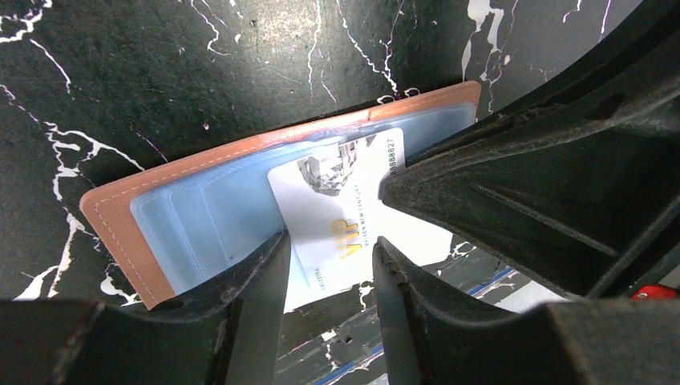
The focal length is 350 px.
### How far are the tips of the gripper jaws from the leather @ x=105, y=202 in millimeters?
82 mm

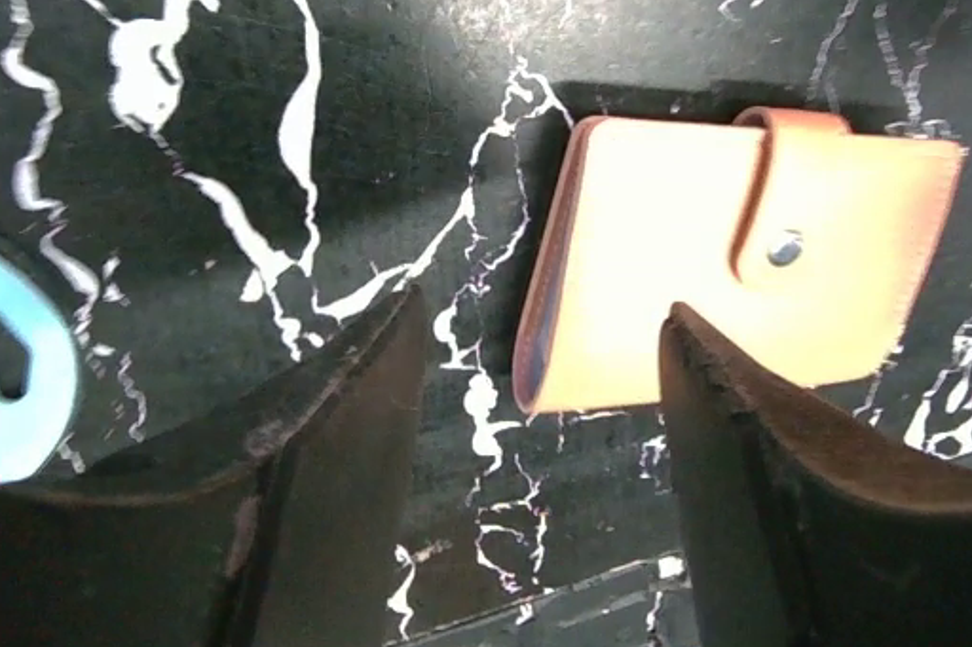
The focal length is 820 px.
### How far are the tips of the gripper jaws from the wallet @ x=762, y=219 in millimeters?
65 mm

